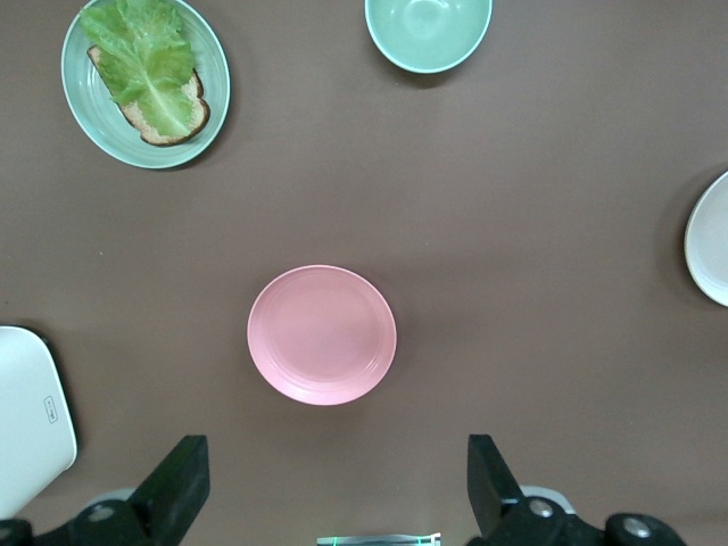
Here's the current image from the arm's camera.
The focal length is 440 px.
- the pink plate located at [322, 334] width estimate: 7.8 in.
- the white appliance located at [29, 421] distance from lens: 22.1 in.
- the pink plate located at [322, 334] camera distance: 23.9 in.
